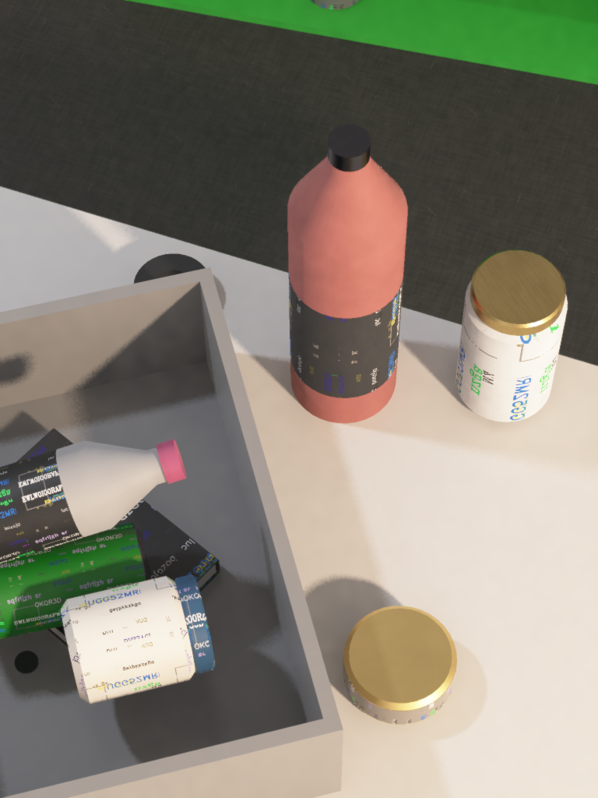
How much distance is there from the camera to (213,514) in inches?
60.14

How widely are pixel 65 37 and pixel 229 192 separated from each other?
390mm

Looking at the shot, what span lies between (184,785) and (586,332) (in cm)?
142.0

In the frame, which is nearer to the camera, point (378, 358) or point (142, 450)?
point (142, 450)

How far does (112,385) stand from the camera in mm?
1592

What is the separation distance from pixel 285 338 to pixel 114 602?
344mm

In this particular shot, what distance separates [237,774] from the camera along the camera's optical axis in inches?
52.26

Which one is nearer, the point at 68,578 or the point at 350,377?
the point at 68,578

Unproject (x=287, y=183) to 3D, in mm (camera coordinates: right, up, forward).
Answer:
(-16, 309, 2747)

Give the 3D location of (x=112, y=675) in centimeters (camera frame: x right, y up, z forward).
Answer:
(-13.2, -19.5, 135.1)

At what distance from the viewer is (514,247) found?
2.685 m

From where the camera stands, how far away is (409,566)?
150.6 cm

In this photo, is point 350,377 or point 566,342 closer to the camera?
point 350,377

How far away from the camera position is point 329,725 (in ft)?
4.296

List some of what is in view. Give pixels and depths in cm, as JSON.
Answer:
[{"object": "jar", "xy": [511, 335], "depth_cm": 146.7}]

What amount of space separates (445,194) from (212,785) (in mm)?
1534

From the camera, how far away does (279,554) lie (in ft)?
4.521

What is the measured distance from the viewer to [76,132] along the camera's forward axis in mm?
2798
